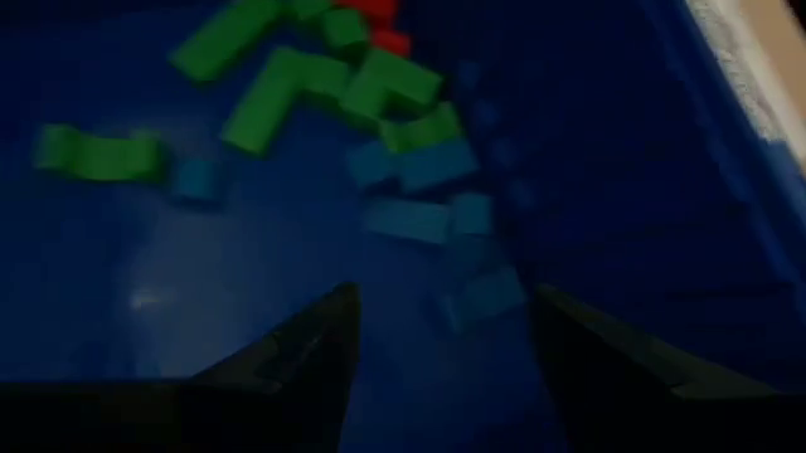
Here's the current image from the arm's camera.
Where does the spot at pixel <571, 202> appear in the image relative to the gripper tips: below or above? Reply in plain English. The spot at pixel <571, 202> appears above the gripper tips in the image.
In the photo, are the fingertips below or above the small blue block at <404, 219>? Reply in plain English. The fingertips appear below the small blue block at <404, 219> in the photo.
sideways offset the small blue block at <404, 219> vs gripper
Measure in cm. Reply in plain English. The lateral move that lines the hand up with the small blue block at <404, 219> is 1.1cm to the left.
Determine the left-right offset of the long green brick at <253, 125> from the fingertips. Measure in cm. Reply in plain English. The lateral offset of the long green brick at <253, 125> from the gripper fingertips is 11.7cm to the left.
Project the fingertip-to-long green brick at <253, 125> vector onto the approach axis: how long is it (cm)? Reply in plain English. For the fingertips to be even with the long green brick at <253, 125>, the arm must advance 19.8cm.
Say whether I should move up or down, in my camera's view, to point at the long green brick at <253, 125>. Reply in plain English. To aim directly at the long green brick at <253, 125>, the end effector must shift, in its own camera frame, up.
